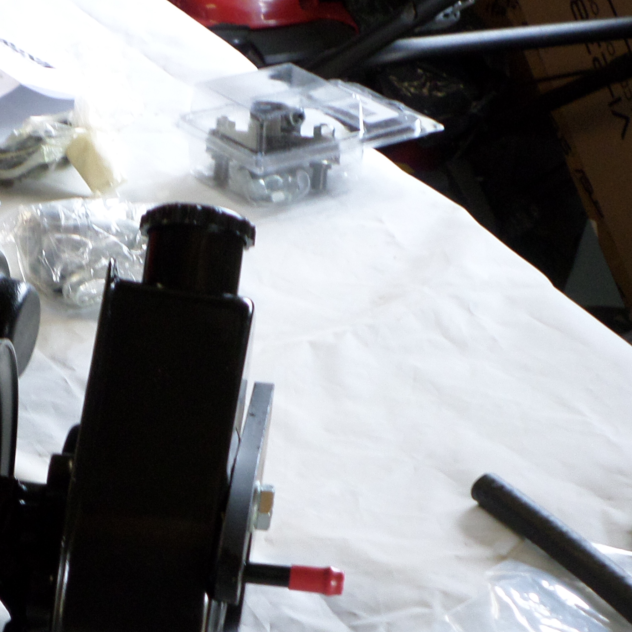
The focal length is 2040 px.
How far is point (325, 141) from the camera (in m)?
1.507
